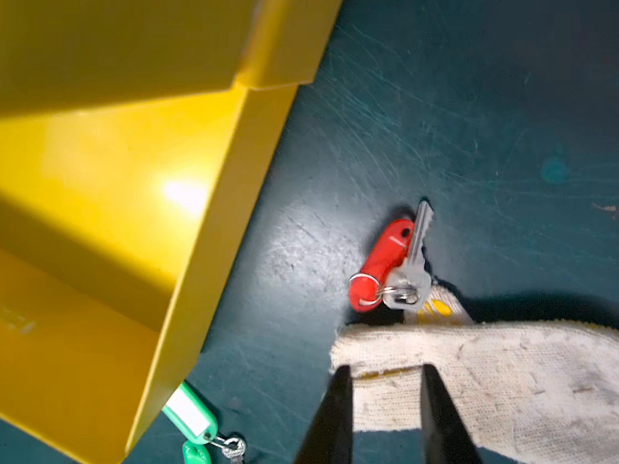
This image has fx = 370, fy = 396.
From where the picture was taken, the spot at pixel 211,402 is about 26 centimetres away.
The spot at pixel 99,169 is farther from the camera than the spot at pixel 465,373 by 4 centimetres.
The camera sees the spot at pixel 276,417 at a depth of 25 centimetres.
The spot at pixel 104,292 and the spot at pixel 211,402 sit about 9 centimetres from each other.
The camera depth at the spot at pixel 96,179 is 23 centimetres.
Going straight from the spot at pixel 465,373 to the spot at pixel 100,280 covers 22 centimetres.
